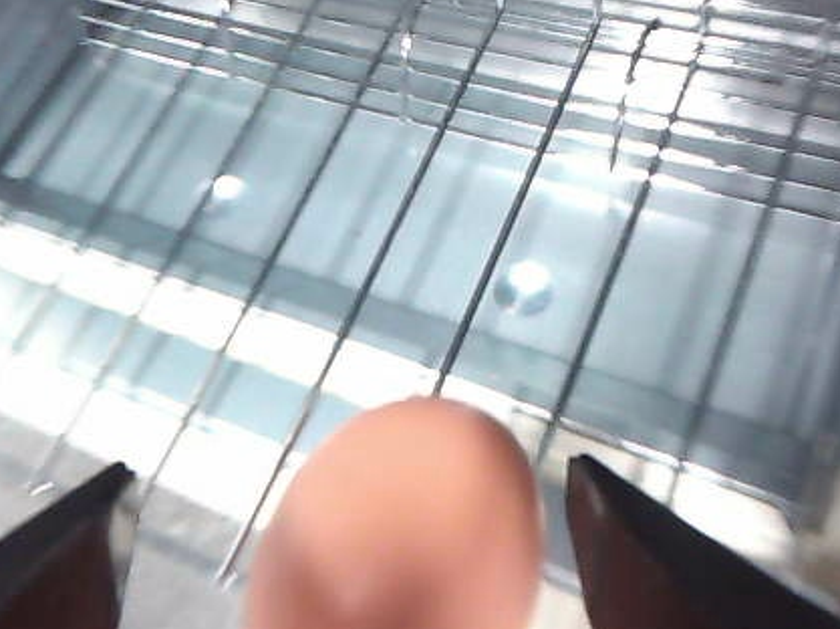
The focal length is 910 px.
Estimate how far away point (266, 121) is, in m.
0.321
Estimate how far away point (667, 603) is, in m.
0.090
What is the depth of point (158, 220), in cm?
31.0
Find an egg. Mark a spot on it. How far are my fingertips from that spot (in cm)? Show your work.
Where the fingertips would meet: pixel (357, 487), depth ≈ 12.3 cm
Egg: pixel (395, 573), depth ≈ 13.3 cm
Forward = object depth − fingertip depth = 13.3 − 12.3 = 1.0 cm
Right of the fingertips ≈ 0.6 cm
Down from the fingertips ≈ 1.5 cm
Straight-line distance = √(forward² + right² + down²) = √(1.0² + 0.6² + 1.5²) = 1.9 cm
